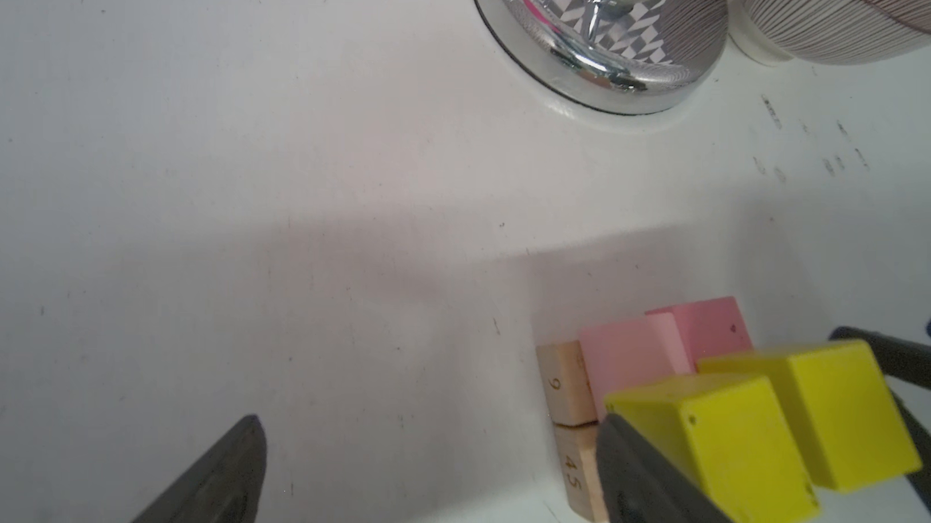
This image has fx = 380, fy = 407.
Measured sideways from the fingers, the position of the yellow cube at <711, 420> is 69 mm to the right.
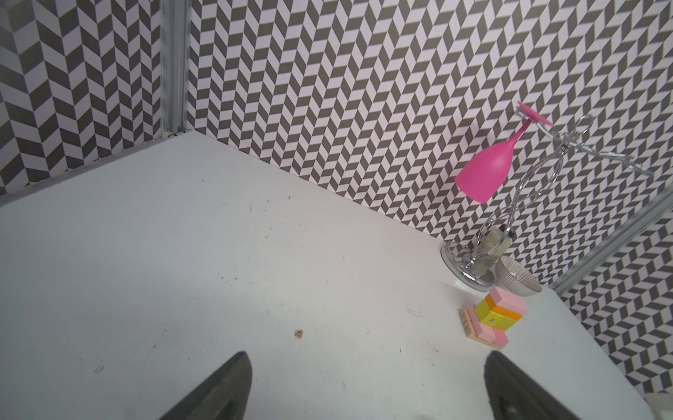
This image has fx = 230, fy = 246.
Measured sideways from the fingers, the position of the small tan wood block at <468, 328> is 192 mm to the right.
